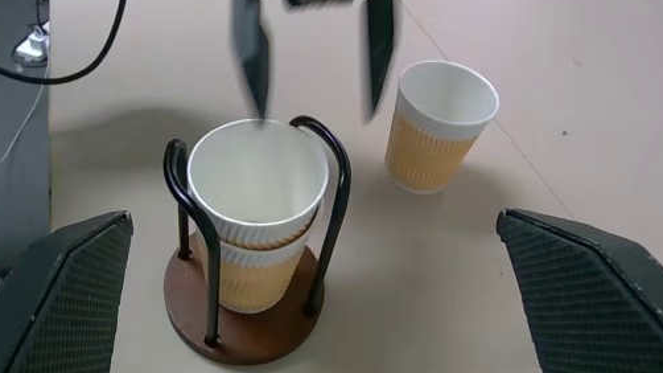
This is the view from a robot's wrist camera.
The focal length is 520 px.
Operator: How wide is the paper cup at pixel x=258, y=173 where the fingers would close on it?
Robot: roughly 68 mm
